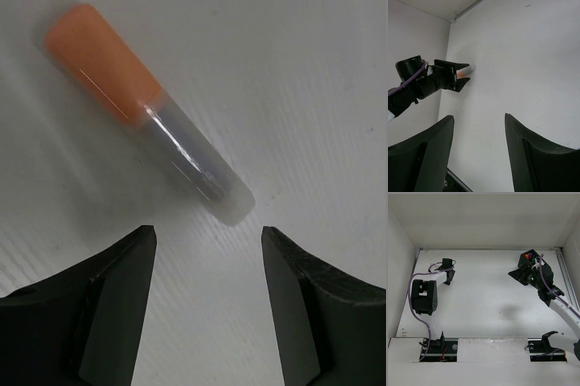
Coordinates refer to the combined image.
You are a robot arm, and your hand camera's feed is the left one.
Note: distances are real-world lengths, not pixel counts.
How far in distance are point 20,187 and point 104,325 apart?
7.8 centimetres

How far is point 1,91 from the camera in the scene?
0.411ft

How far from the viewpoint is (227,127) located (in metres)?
0.159

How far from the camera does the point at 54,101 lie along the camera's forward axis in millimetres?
132

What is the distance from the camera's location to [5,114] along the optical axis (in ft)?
0.419

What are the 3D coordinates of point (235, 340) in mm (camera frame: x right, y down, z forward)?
(28, 98, 204)

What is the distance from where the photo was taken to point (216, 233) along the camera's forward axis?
0.175 metres

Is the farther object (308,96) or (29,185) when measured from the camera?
(308,96)

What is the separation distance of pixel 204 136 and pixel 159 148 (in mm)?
28

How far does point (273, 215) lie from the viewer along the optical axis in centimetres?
18.5

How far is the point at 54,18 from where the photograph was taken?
124 mm

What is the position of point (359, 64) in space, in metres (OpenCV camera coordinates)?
(0.097, -0.075, 0.175)

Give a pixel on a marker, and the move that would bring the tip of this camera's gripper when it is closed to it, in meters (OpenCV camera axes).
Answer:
[141, 108], offset (-0.027, -0.052, -0.021)

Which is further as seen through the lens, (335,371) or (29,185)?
(29,185)

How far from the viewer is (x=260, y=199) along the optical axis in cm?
17.9

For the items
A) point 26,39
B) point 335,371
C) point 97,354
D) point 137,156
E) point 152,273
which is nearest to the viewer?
point 335,371

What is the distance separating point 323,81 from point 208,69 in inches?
2.72

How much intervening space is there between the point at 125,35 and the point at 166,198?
7.4 centimetres
